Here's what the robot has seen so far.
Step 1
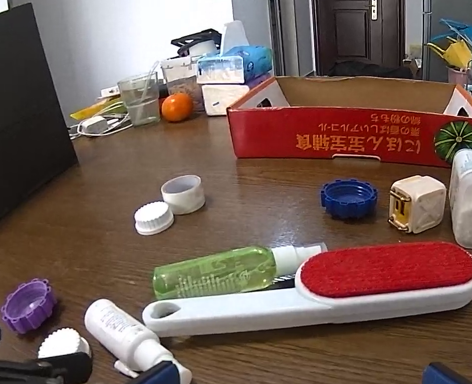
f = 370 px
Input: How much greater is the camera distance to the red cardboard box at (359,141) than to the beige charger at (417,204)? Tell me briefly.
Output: I'd say 0.151 m.
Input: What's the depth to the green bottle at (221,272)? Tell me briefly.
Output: Roughly 0.257 m from the viewpoint.
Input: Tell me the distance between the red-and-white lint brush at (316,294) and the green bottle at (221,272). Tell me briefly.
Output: roughly 0.070 m
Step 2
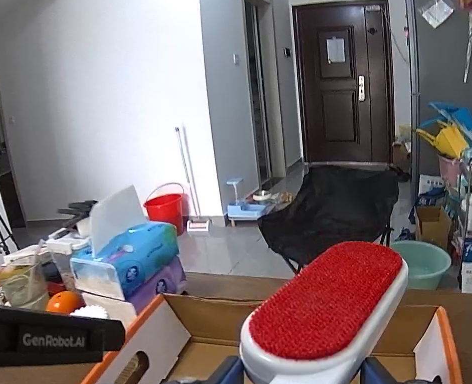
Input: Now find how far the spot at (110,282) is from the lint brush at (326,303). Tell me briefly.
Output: About 0.376 m apart.
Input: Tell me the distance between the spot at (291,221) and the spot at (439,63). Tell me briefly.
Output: Roughly 1.847 m.
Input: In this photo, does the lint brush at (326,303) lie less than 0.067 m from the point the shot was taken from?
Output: no
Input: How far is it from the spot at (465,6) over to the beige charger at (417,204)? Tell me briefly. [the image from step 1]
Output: 3.084 m or so.
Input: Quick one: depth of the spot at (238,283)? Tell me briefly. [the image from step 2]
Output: It's 0.586 m away.
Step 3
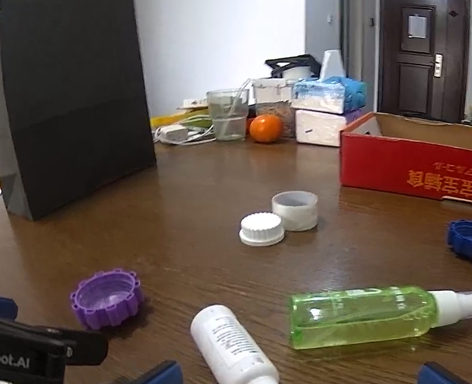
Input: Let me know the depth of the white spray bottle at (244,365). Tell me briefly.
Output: Somewhere near 0.164 m.
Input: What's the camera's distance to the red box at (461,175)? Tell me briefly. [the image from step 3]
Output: 0.382 m.
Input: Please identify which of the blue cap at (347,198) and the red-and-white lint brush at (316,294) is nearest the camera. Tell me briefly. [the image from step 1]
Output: The red-and-white lint brush is closer.
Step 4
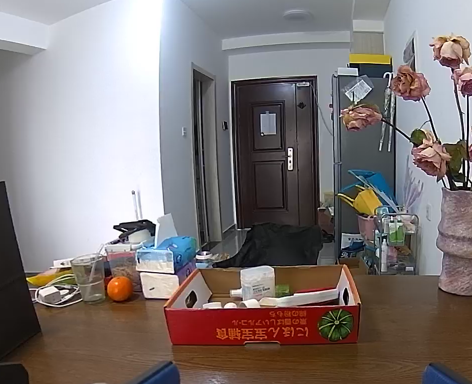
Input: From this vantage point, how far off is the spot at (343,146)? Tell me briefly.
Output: The spot at (343,146) sits about 3.290 m away.
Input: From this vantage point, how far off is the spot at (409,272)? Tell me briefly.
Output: 2.194 m.
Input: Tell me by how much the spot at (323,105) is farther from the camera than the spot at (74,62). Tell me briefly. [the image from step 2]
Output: Roughly 1.418 m.
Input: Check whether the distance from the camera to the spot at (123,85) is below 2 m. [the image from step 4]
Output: no
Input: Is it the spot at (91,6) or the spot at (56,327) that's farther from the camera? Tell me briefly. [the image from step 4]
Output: The spot at (91,6) sits farther back.
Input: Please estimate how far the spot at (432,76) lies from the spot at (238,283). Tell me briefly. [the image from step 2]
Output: ~2.607 m
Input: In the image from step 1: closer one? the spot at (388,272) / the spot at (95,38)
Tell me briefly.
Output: The spot at (388,272) is the nearer one.
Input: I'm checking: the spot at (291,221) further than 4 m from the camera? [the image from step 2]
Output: no
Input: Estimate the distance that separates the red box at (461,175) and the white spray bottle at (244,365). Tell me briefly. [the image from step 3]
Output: Looks like 0.356 m.
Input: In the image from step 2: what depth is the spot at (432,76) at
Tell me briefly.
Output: Roughly 2.473 m from the viewpoint.
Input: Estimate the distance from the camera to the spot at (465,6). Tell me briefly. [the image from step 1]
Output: Estimated at 2.363 m.
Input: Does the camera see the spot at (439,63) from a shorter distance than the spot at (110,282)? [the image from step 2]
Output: no
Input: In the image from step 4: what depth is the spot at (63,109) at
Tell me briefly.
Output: I'd estimate 3.380 m.
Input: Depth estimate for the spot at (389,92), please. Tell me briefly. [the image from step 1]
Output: Looks like 0.603 m.
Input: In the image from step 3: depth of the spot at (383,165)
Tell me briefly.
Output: That's 0.429 m.
